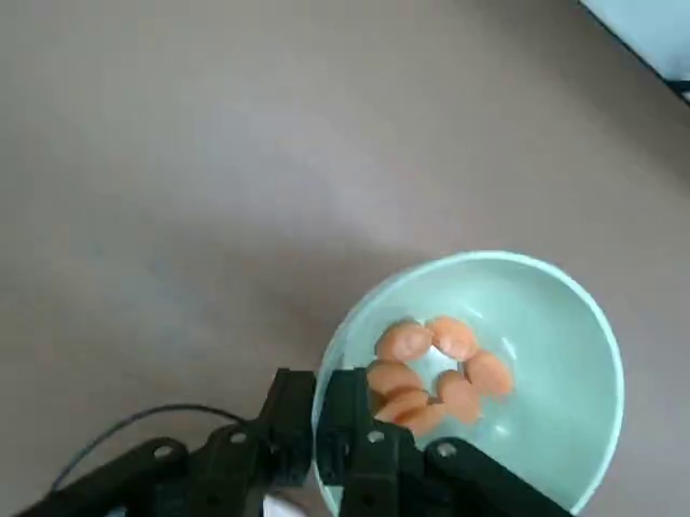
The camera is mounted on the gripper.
1. Which would the camera see as farther away: the spot at (421, 101) or the spot at (447, 402)?
The spot at (421, 101)
2. Which would the camera see as farther away: the pale mint-green round bowl at (518, 372) or the spot at (247, 453)?
The pale mint-green round bowl at (518, 372)
3. Which would the camera see as farther away: the spot at (500, 29) or the spot at (582, 389)?
The spot at (500, 29)
